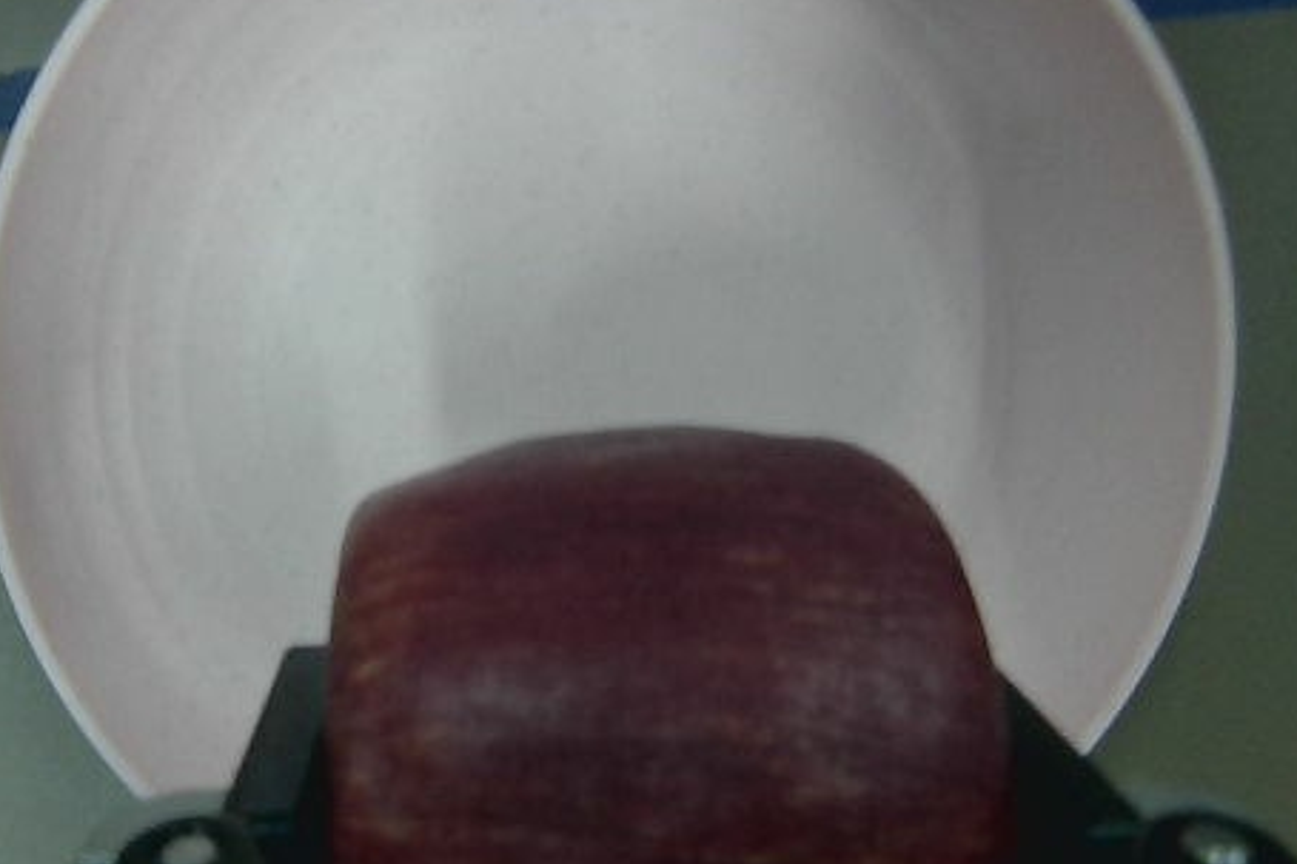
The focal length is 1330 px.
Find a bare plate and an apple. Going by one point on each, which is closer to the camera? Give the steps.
Bare plate: pixel (602, 135), depth: about 21.8 cm
Apple: pixel (674, 748), depth: about 11.8 cm
Depths: 11.8 < 21.8
Closer to the camera: apple
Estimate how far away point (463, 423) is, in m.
0.229
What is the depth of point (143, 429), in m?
0.222
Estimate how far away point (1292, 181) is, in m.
0.226
